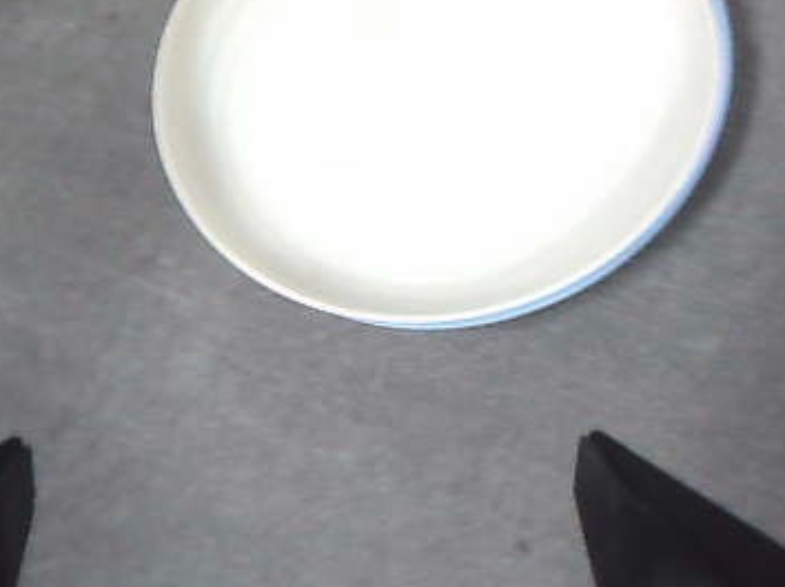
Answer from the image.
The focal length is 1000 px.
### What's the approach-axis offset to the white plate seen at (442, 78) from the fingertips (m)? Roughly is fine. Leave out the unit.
0.28

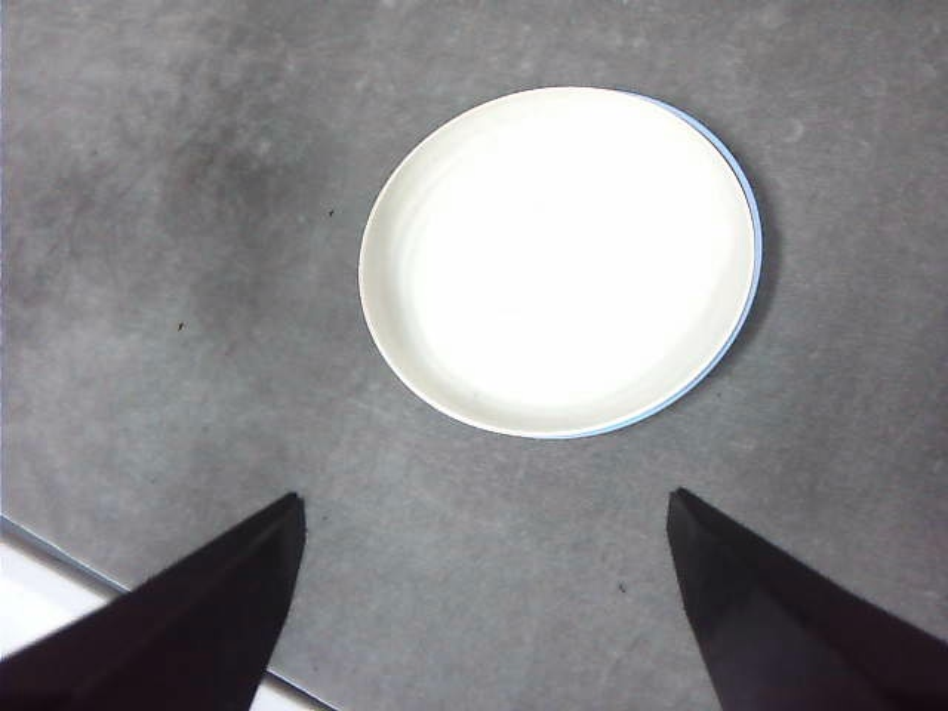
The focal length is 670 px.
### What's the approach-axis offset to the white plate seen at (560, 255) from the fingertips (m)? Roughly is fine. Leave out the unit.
0.27

